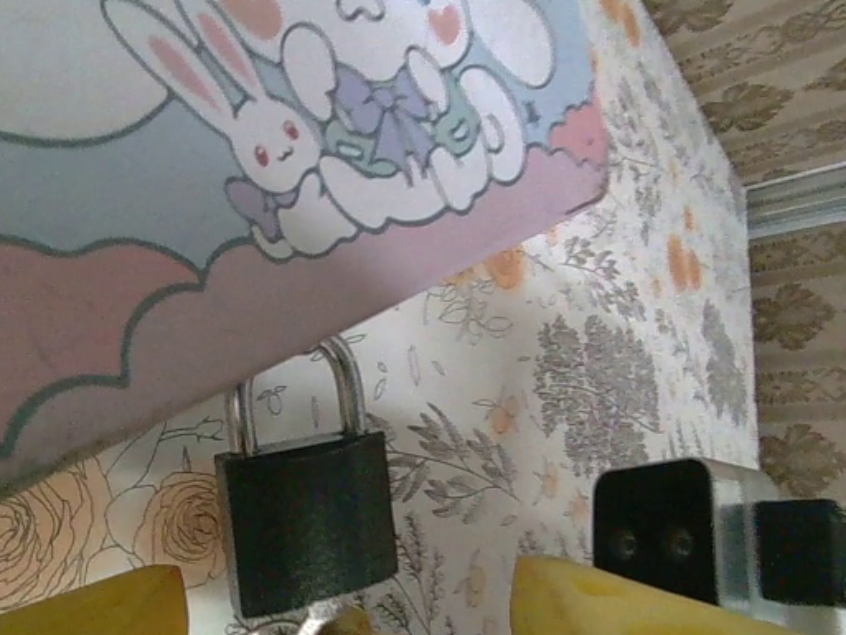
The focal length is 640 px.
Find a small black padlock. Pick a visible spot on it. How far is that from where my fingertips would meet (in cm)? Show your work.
Where the fingertips would meet: at (349, 592), depth ≈ 9.4 cm
Small black padlock: at (307, 528), depth ≈ 11.1 cm
Forward = object depth - fingertip depth = 11.1 - 9.4 = 1.7 cm
Right of the fingertips ≈ -0.7 cm
Down from the fingertips ≈ -0.5 cm
Distance = √(forward² + right² + down²) = √(1.7² + (-0.7)² + (-0.5)²) = 1.9 cm
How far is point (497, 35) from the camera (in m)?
0.114
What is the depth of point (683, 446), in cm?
41.0
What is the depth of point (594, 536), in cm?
18.3
